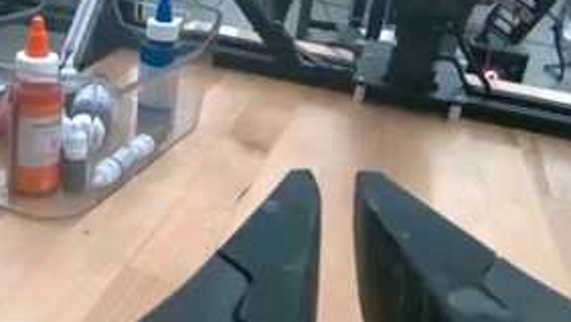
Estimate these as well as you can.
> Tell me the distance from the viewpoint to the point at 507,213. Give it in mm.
About 548 millimeters
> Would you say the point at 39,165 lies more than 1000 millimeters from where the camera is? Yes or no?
No
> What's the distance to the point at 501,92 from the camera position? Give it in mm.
About 790 millimeters
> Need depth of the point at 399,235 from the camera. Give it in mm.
About 86 millimeters
